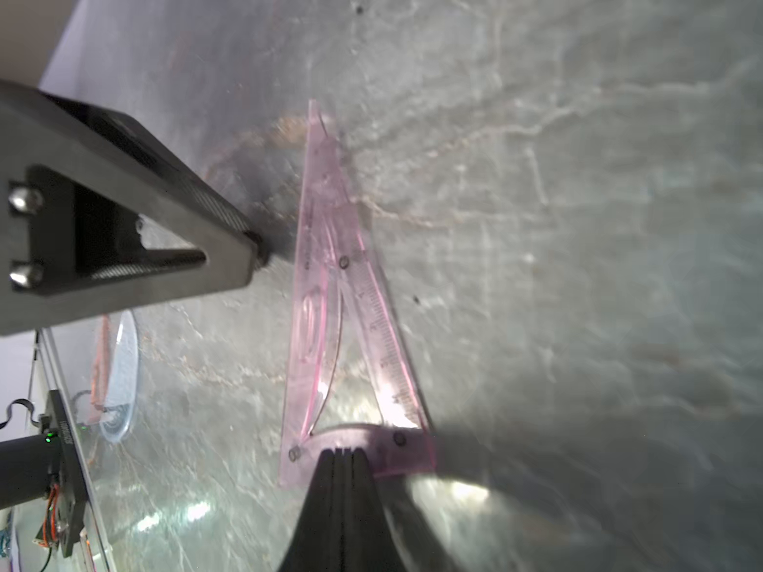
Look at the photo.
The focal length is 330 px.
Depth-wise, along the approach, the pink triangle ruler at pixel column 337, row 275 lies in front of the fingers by 41 millimetres.
